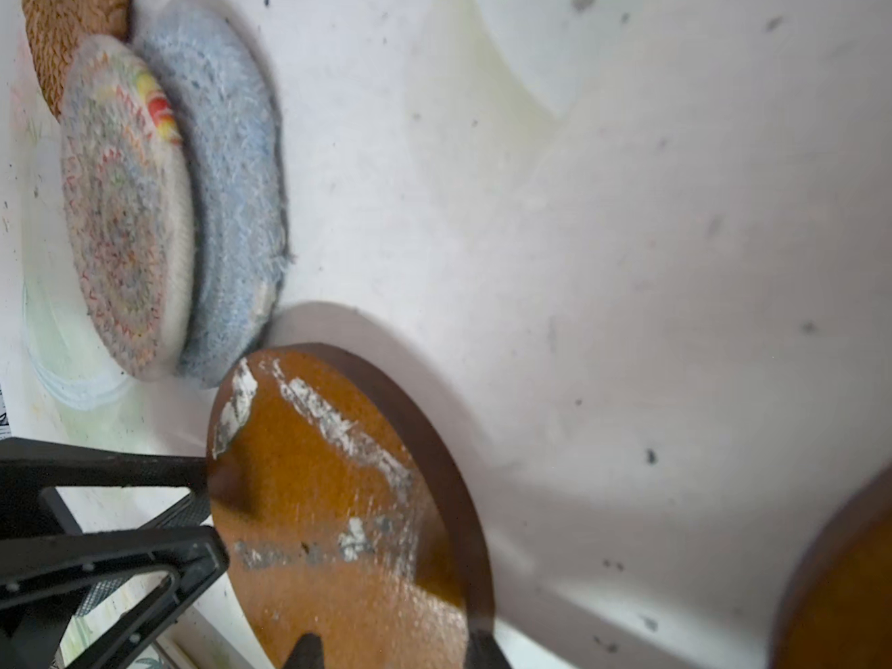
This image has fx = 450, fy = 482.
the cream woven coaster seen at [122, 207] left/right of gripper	left
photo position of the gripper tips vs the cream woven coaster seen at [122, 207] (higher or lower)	lower
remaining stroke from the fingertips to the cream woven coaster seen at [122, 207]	10.7 centimeters
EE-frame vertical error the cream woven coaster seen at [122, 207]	7.2 centimeters up
